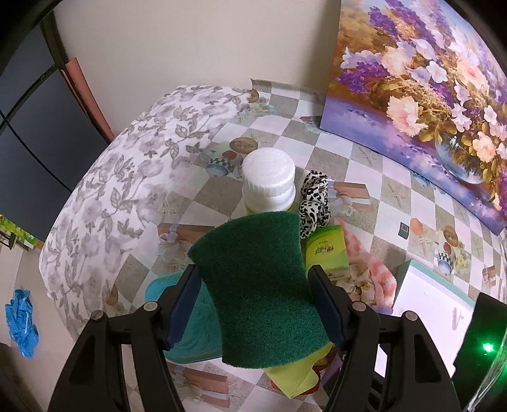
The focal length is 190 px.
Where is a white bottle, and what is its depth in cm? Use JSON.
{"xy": [269, 180], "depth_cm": 16.9}
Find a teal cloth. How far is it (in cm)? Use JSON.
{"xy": [196, 320], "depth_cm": 13.4}
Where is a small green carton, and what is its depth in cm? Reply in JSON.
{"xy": [326, 250], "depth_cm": 19.8}
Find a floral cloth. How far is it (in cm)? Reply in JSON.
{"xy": [126, 174], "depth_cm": 33.3}
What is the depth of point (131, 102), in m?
0.699
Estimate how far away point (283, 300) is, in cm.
10.1
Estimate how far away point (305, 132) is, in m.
0.338
